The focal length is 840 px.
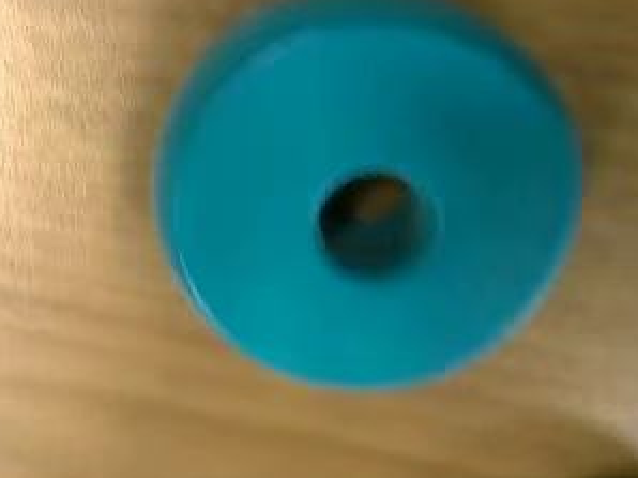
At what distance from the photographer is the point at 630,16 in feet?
0.41

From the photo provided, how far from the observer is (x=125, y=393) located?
0.498 ft

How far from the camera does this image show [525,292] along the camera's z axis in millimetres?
124

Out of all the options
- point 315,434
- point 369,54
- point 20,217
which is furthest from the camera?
point 315,434

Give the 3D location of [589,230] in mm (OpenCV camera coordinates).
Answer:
(46, -2, 142)

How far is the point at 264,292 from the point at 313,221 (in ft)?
0.04

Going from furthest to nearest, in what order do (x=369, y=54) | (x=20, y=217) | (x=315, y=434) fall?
1. (x=315, y=434)
2. (x=20, y=217)
3. (x=369, y=54)

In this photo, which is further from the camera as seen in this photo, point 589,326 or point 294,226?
point 589,326

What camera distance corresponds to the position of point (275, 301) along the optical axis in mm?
123

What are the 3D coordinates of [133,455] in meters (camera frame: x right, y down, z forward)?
(-0.035, 0.040, 0.158)

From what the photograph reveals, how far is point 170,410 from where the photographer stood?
6.05 inches

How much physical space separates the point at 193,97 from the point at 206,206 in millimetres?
15

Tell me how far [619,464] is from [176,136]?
0.356 ft

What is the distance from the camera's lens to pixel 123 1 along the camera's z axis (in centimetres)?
12.1

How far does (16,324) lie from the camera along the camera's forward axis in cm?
14.4

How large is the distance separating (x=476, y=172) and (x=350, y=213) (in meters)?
0.02

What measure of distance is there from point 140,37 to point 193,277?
37 mm

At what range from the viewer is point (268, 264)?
0.393 ft

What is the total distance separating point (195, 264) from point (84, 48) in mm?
38

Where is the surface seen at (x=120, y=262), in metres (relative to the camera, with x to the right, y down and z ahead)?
(-0.033, 0.004, 0.140)

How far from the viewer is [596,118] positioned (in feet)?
0.44

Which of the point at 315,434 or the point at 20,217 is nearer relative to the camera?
the point at 20,217

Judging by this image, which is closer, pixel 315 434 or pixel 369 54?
pixel 369 54
